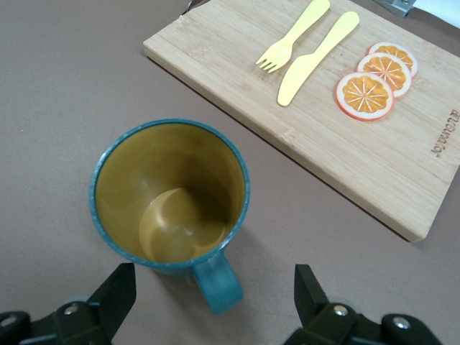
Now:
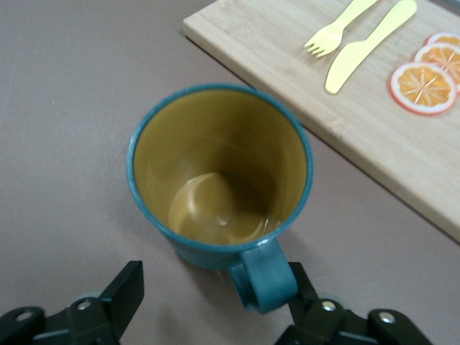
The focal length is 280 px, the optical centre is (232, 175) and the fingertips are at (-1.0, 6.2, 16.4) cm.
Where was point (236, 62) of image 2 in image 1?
[194, 80]
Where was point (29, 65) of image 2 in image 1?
out of view
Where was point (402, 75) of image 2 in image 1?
[346, 85]
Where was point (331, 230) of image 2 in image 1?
[287, 231]
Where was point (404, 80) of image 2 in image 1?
[348, 90]
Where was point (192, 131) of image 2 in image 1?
[150, 159]
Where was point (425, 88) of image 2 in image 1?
[367, 96]
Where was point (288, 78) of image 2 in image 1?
[243, 94]
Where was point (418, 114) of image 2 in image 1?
[361, 120]
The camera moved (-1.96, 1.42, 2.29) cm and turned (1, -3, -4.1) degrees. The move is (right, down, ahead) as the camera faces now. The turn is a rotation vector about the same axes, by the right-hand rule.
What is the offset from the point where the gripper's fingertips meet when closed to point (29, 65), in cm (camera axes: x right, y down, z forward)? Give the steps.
Same point in image 1: out of view, so can't triangulate
Estimated depth ≈ 26.4 cm
Right of the camera ≈ -19.4 cm
Down from the camera ≈ -10.6 cm
From the fingertips = (right, down, depth) − fingertips = (-19.4, -10.6, 26.4) − (-1.0, 6.2, 16.4) = (-18.4, -16.8, 10.0) cm
Would closing now pinch that exact spot? no
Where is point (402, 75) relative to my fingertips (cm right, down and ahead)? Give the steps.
Same point in image 1: (346, 85)
Lens distortion: small
Corrected for the turn = (346, 85) rotated by (-1, 3, 4.1) degrees = (369, 97)
Parallax in x = 369 − 402 = -33 px
Pixels from centre = 369 − 232 = 137 px
Depth = (focal length × move right − pixels from centre × move ahead) ÷ parallax = (280 × (-1.96) − 137 × 2.29) ÷ (-33) = (-548.8 − 313.73) ÷ (-33) = -862.53 ÷ (-33) = 26.1 cm
Right of the camera ≈ 16.1 cm
Down from the camera ≈ -9.5 cm
From the fingertips = (right, down, depth) − fingertips = (16.1, -9.5, 26.1) − (-1.0, 6.2, 16.4) = (17.1, -15.7, 9.7) cm
Would closing now pinch that exact spot? no
